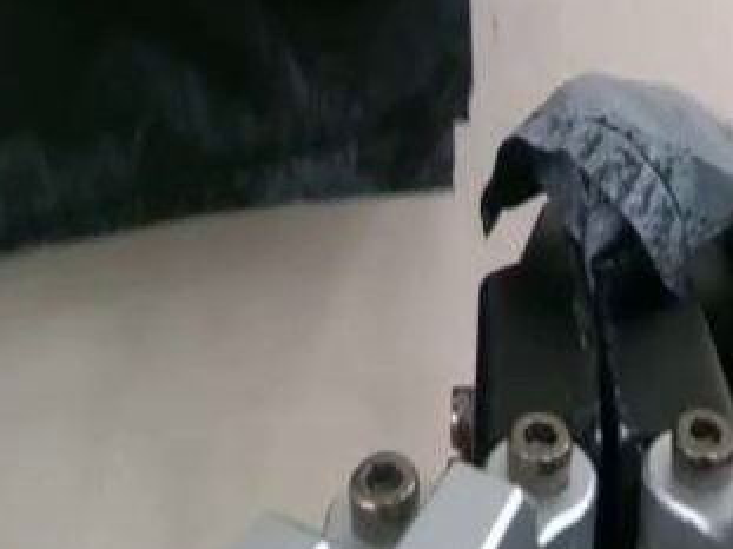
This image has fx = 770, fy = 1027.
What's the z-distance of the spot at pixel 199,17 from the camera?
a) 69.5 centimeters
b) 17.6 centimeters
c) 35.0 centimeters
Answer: c) 35.0 centimeters
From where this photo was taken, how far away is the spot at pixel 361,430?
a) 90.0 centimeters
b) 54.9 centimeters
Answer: b) 54.9 centimeters
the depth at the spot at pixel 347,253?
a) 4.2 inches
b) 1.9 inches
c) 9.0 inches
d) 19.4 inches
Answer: d) 19.4 inches
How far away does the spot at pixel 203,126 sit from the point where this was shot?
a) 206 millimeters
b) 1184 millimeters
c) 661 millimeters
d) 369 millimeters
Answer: d) 369 millimeters
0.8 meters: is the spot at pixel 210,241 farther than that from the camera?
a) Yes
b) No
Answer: b) No
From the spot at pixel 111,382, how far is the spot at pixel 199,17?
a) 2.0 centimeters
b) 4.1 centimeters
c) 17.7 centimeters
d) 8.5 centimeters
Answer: c) 17.7 centimeters
